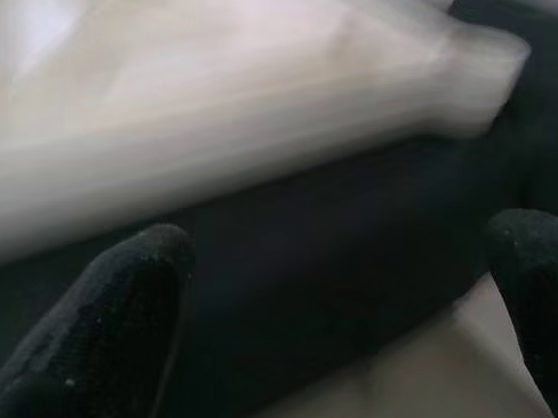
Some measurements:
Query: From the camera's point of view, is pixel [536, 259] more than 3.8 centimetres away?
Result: Yes
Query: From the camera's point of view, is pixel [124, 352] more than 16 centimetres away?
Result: No
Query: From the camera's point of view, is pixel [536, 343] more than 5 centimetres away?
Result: Yes
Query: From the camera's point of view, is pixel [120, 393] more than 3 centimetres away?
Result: Yes
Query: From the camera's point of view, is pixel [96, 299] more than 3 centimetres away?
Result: Yes
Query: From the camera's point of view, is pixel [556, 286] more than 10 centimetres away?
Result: No
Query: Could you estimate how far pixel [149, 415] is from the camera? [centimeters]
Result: Approx. 7.7 centimetres
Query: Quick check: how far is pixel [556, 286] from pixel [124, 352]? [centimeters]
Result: Approx. 6.7 centimetres
